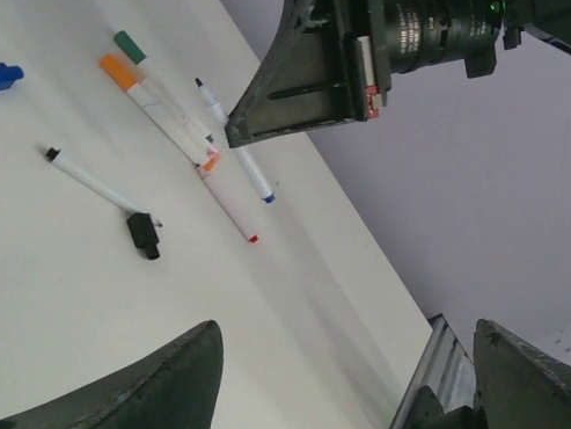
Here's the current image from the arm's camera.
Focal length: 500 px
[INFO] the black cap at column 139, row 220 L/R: left
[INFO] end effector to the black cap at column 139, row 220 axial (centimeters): 16.7
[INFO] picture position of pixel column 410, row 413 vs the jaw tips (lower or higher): lower
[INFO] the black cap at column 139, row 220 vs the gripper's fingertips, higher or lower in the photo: higher
